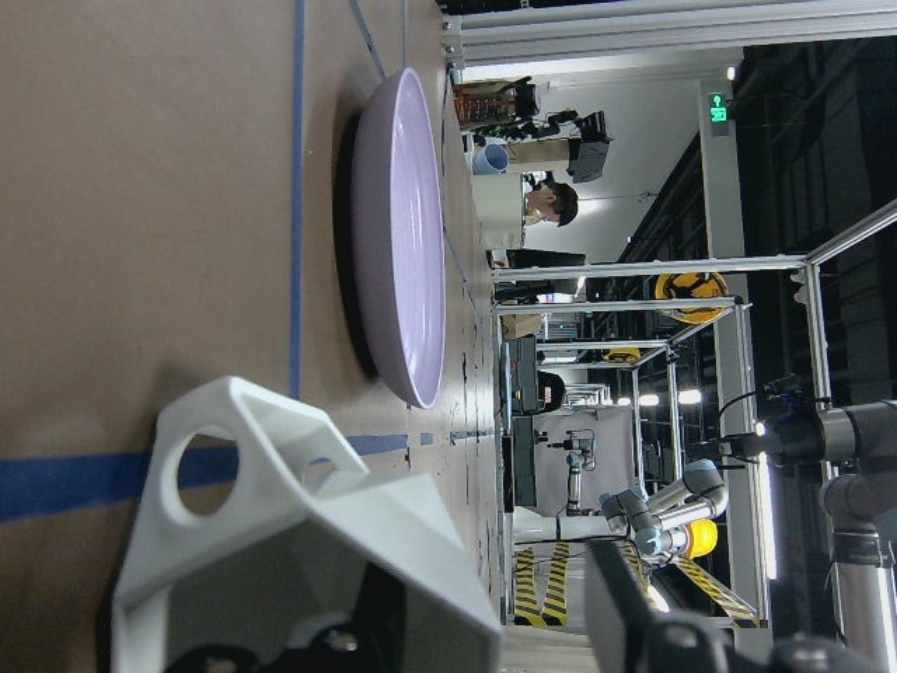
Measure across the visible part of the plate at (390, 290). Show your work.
Actual size: about 16.5 cm
Edges: (391, 76), (404, 400)
Size in pixels = sqrt((404 - 391)^2 + (400 - 76)^2) = 324 px
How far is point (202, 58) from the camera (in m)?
0.176
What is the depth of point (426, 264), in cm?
47.7
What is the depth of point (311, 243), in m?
0.265
